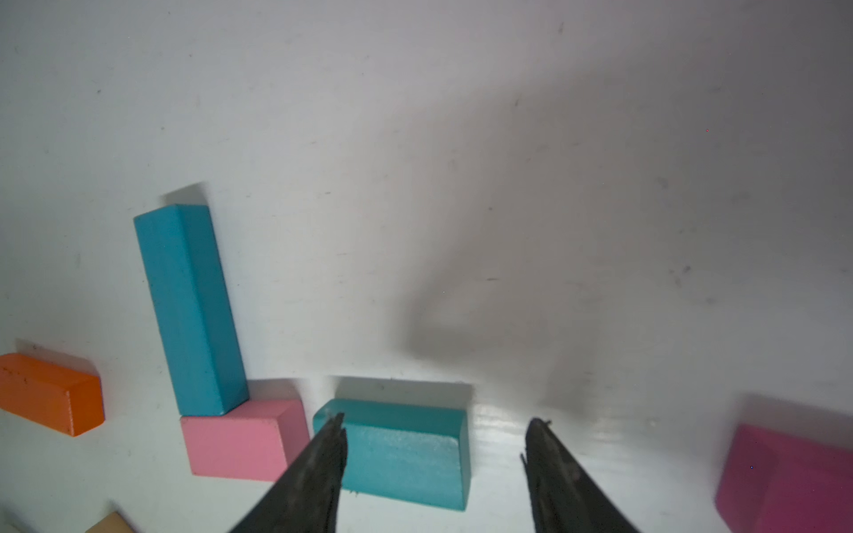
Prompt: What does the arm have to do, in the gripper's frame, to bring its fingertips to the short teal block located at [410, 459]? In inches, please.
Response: Left by 0.4 inches, down by 0.8 inches and forward by 0.3 inches.

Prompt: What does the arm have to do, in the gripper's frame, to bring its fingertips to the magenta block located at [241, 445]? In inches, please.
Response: Left by 3.4 inches, down by 1.4 inches and forward by 0.9 inches.

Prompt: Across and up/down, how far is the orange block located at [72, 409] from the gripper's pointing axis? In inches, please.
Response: Left by 7.8 inches and down by 1.9 inches.

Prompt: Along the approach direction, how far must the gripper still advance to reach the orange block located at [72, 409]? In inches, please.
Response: Around 1.9 inches.

